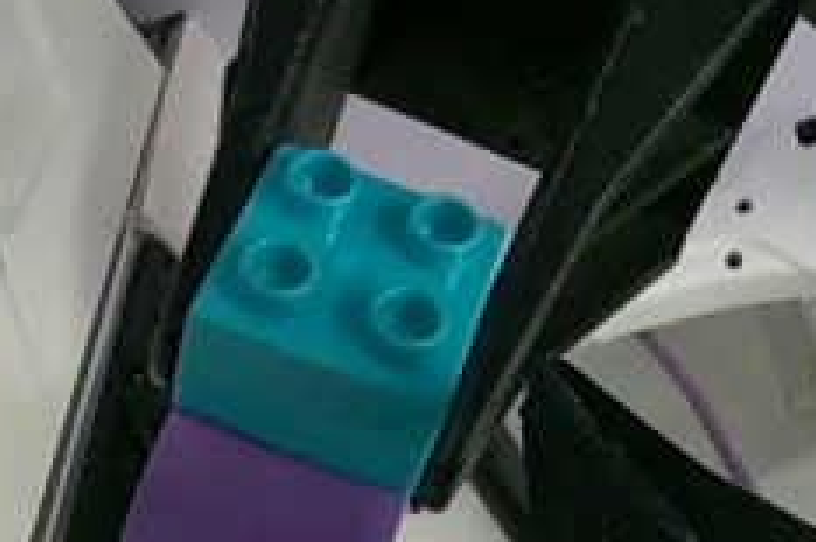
If the picture were mirrored top-to-bottom, would the teal four-stud brick at (x=337, y=312) then sit nearer the bottom edge than the purple brick at (x=250, y=540)?
(A) no (B) yes

(B) yes

Is less or more of the purple brick at (x=250, y=540) found on the photo's right half than on its left half?
(A) more (B) less

(B) less

If the purple brick at (x=250, y=540) must leave the photo by the nearest side, which way does it travel, right or left?
(A) right (B) left

(B) left

